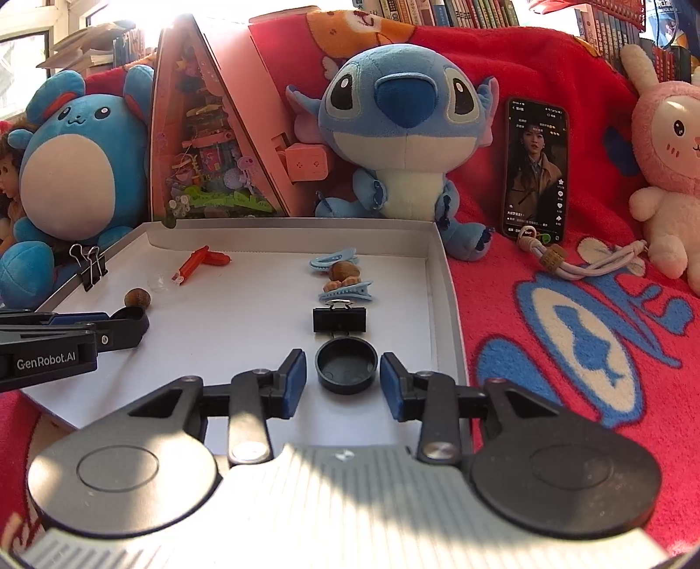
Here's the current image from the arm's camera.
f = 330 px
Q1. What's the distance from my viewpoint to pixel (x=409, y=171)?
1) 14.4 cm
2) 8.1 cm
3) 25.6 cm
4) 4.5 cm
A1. 3

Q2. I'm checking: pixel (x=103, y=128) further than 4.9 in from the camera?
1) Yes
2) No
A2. 1

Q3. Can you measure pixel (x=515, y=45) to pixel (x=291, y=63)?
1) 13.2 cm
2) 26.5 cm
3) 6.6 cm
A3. 2

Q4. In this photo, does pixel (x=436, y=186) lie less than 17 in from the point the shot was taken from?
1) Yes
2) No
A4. 1

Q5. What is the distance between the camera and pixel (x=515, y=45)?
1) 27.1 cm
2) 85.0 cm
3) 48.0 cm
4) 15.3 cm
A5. 1

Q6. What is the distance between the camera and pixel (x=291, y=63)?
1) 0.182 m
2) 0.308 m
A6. 2

